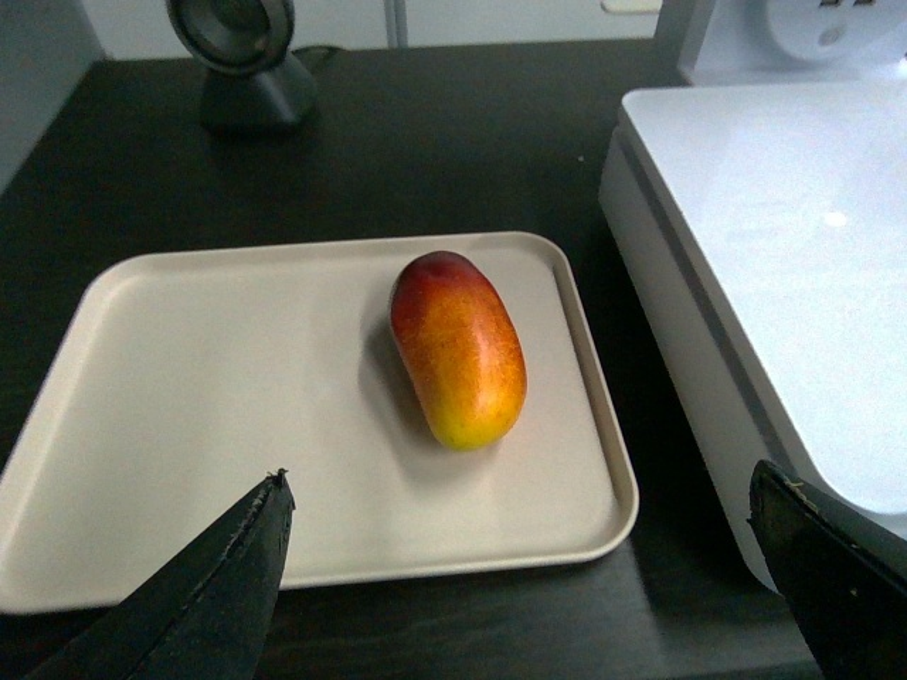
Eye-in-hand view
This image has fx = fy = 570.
<question>If the beige tray located at (213, 369) were pushed directly toward the centre of the photo, which way would it move in the image, right or left?</question>
<answer>Right.</answer>
<question>Would tapping the beige tray located at (213, 369) from the left move it closer to the middle of the image?</question>
<answer>Yes.</answer>
